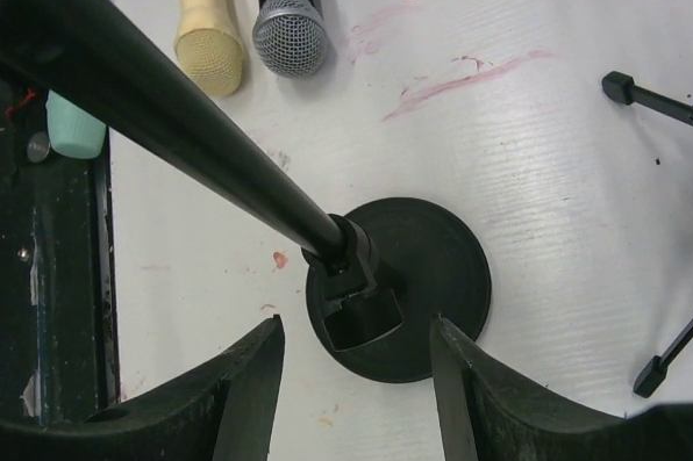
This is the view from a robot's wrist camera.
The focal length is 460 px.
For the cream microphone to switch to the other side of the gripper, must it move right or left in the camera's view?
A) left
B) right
B)
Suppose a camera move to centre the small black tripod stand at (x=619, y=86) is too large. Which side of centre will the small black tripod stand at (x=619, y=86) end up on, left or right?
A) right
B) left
B)
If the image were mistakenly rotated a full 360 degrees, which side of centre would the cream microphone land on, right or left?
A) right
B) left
B)
